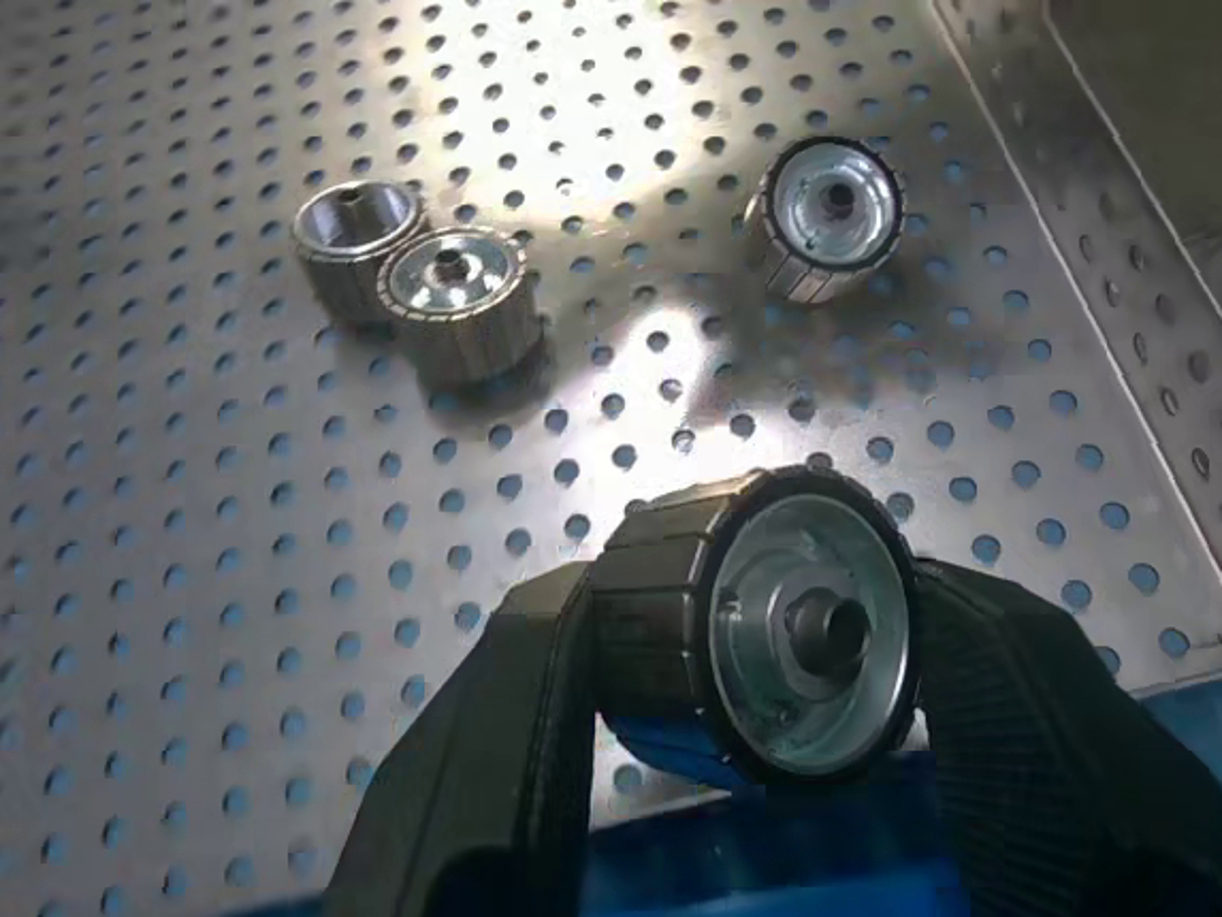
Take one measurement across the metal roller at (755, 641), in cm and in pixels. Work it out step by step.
Real span ≈ 3.4 cm
Edge pixels: (747, 476), (762, 781)
Apparent span = √((762 - 747)² + (781 - 476)²) = 305 px
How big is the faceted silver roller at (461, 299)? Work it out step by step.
Real span ≈ 3.9 cm
Edge pixels: (435, 232), (492, 377)
Apparent span = √((492 - 435)² + (377 - 232)²) = 156 px
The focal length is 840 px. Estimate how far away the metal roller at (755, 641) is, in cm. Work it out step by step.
Depth = focal length · real span / apparent span = 840 · 3.4 / 305 = 9.4 cm
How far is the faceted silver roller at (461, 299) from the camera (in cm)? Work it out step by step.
Depth = focal length · real span / apparent span = 840 · 3.9 / 156 = 21.0 cm
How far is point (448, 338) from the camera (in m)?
0.21
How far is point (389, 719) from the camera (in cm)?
19.4
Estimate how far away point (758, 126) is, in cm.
24.2
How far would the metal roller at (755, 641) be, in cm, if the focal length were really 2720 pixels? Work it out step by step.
Depth = focal length · real span / apparent span = 2720 · 3.4 / 305 = 30.3 cm
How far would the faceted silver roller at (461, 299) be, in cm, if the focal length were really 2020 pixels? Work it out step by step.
Depth = focal length · real span / apparent span = 2020 · 3.9 / 156 = 50.5 cm
